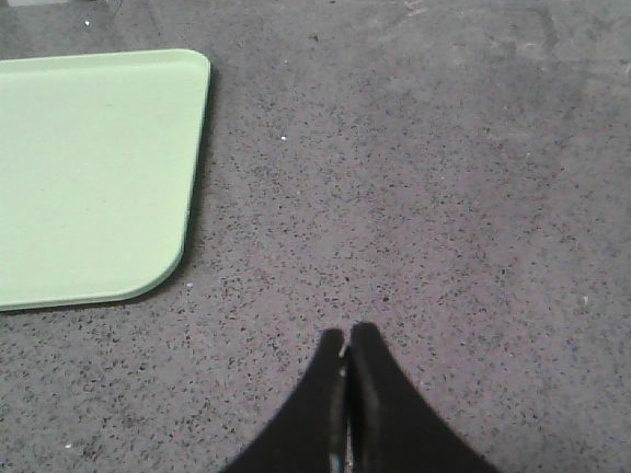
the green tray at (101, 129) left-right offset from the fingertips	Left 19.8 centimetres
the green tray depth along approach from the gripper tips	32.3 centimetres
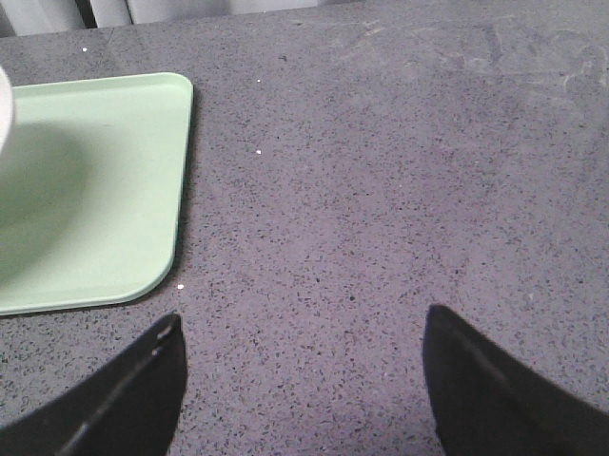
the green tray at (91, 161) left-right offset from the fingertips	Left 18.8 centimetres
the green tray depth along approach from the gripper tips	30.3 centimetres
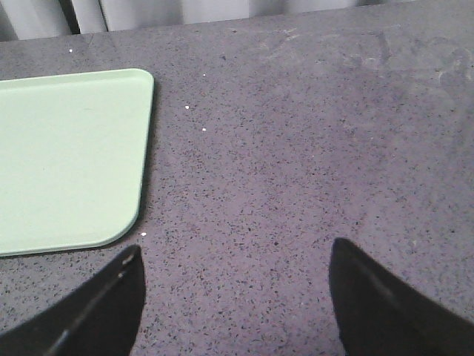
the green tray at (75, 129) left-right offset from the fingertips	Left 19.0 centimetres
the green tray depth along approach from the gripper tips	31.4 centimetres
